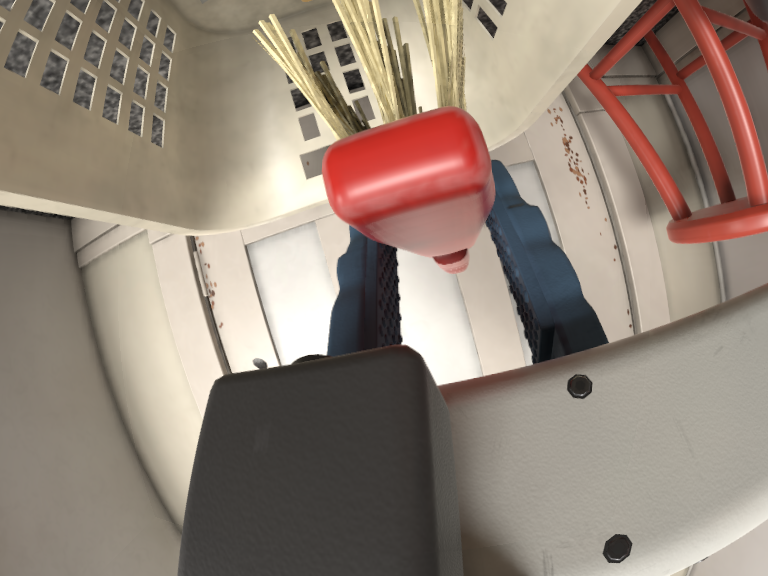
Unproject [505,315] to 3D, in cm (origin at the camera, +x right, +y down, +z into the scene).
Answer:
(21.5, 4.9, 57.2)

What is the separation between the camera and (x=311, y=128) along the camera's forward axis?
575 millimetres

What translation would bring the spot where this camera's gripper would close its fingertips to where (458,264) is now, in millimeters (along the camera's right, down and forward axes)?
(43, 16, 70)

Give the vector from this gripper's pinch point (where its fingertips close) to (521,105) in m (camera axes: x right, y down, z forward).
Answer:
(0.128, -0.142, 0.137)

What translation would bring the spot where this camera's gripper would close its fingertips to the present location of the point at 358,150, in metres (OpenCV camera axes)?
(-0.006, 0.009, -0.083)

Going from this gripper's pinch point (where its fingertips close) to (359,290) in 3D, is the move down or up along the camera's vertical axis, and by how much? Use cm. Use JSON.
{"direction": "down", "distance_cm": 3.1}

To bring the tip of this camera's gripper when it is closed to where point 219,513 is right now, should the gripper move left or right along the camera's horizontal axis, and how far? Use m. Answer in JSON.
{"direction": "left", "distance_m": 0.021}

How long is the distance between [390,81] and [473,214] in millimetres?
35

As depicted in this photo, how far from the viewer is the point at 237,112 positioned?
35.2 cm

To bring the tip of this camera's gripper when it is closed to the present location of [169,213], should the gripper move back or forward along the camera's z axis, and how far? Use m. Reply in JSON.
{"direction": "forward", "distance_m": 0.141}

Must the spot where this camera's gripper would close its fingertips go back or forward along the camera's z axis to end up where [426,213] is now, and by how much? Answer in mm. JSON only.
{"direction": "back", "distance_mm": 73}

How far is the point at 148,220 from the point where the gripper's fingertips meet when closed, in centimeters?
23.6

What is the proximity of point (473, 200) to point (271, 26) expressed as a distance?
6.5cm

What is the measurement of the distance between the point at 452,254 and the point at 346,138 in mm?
136

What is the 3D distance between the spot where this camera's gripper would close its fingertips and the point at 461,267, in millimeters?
126

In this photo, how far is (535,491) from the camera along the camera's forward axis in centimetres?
3.8

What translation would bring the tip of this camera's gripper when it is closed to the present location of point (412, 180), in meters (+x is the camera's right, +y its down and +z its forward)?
(0.002, 0.015, -0.084)

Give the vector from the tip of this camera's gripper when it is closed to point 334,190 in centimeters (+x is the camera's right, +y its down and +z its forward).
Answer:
(-1.0, 1.5, -8.2)

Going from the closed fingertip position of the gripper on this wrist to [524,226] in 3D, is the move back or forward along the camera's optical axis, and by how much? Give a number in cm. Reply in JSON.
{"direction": "back", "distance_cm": 4.7}

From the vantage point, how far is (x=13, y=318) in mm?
378
